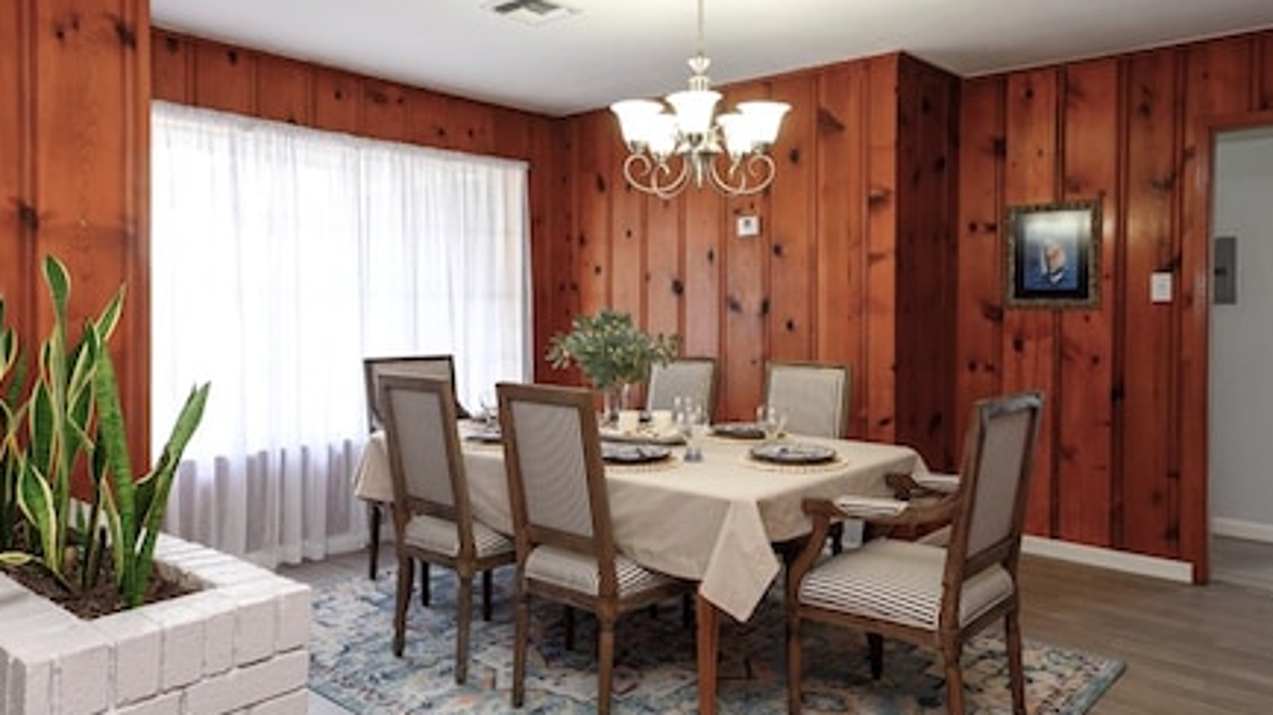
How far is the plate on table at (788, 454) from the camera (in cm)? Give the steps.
Opposite edges: (749, 452), (836, 456)
Actual size ≈ 29.0 cm
Size in the image = √((836 - 749)² + (456 - 452)²) = 87 px
Focal length ≈ 920 px
Depth = focal length · actual size / size in the image = 920 · 29.0 / 87 = 306.7 cm
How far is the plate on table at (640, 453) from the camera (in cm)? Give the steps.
Opposite edges: (600, 453), (671, 456)
Actual size ≈ 23.0 cm
Size in the image = √((671 - 600)² + (456 - 453)²) = 71 px
Depth = focal length · actual size / size in the image = 920 · 23.0 / 71 = 298.0 cm
